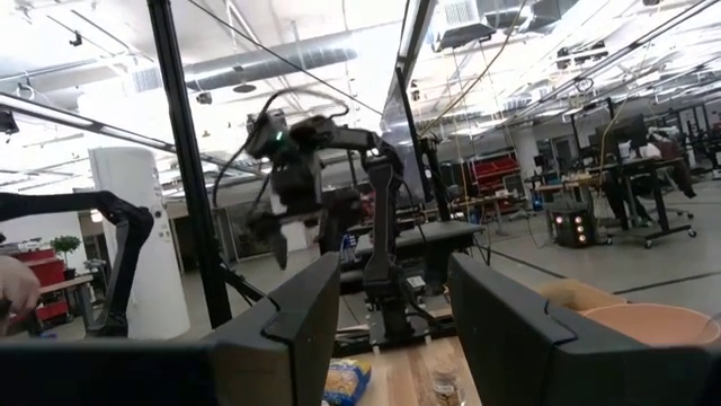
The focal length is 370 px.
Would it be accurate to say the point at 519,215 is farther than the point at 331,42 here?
Yes

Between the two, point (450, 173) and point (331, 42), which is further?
point (450, 173)

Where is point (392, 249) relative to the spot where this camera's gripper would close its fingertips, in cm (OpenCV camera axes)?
(5.7, 7.7, 67.6)

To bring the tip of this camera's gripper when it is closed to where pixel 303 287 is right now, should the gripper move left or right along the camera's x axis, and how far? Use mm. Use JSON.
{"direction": "left", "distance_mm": 23}

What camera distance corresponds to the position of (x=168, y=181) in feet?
15.18

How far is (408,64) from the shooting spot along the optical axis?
3323 mm

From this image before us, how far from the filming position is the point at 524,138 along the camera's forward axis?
527.0 centimetres

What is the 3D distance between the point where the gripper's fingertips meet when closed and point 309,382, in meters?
0.05

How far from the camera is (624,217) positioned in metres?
4.40

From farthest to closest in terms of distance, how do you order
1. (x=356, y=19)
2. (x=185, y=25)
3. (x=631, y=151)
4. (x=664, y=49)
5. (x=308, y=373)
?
(x=664, y=49), (x=631, y=151), (x=356, y=19), (x=185, y=25), (x=308, y=373)

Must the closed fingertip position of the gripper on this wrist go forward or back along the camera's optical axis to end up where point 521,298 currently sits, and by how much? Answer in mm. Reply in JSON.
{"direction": "back", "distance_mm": 34}

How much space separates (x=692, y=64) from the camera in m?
4.93

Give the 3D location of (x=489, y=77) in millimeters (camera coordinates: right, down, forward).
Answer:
(1811, -1804, 5155)

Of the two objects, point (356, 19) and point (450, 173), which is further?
point (450, 173)

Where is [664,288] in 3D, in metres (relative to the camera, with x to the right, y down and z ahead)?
(2.334, 0.639, 2.796)

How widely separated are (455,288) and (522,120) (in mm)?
5778

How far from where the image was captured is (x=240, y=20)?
128.72 inches

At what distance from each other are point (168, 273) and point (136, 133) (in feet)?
5.08

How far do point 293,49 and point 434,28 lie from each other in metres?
1.35

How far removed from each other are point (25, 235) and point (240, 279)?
4827 millimetres

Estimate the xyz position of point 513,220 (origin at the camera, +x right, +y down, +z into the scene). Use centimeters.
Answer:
(226.0, 22.8, 544.0)

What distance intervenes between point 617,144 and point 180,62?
14.992 ft

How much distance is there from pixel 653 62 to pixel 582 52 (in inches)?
40.01

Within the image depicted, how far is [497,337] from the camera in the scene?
76 mm

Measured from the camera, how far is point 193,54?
3546mm

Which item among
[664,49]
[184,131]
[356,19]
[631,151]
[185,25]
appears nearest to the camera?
[184,131]

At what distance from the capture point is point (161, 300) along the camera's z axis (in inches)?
148.91
